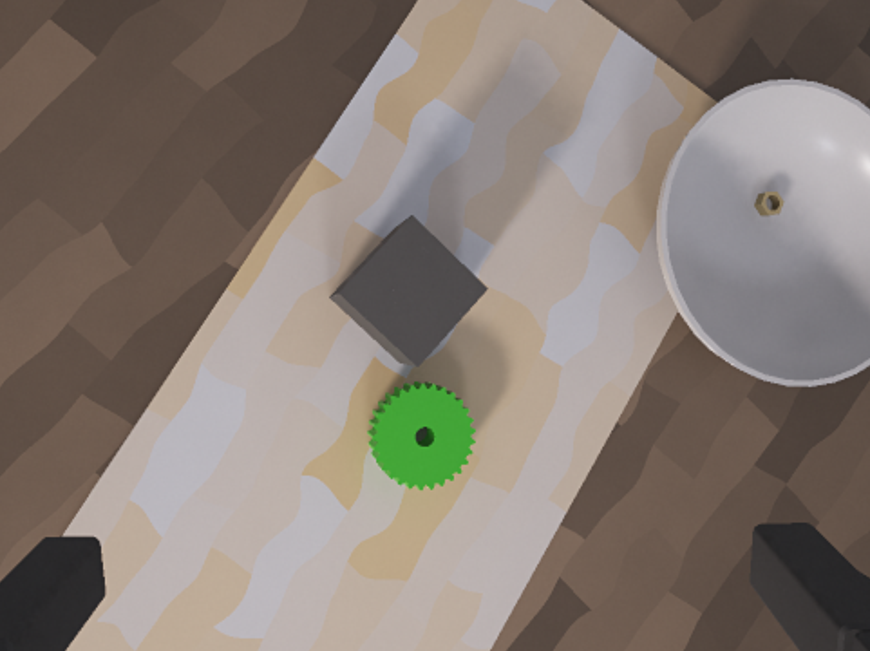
Input: Are my fingertips within 0.3 metres of the block? (yes/no)
Output: yes
Input: Give the lateral move that would center the gripper on the bowl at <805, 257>. Use a full sentence.
Output: The horizontal offset in the image from the tool tip to the bowl is 0.22 metres to the right.
Input: Which way, and how far, should the hand shift sideways to be centered on the nut? Use a full sentence.
Output: For the fingers to line up with the nut, the hand should shift 0.20 metres to the right.
Input: Calculate the tool-frame translation, excluding approach, that aligns the gripper with the spot at <205, 31>. Use a full sentence.
Output: You point straight at the spot at <205, 31> after moving 0.11 metres to the left and 0.12 metres up.
Input: How much should the claw move across and up or down to aim at the spot at <447, 103>? Use a full sentence.
Output: The lateral and vertical move bringing the gripper in line with the spot at <447, 103> is 0.01 metres to the right and 0.09 metres up.
Input: To have my jaws aim straight at the nut, which way in my camera view: up or down? Use a full sentence.
Output: To point right at the nut, the image-frame shift for the gripper is up.
Input: Work out how far the gear is from the camera's viewpoint. Use a full sentence.
Output: The distance between the lens and the gear is 0.37 metres.
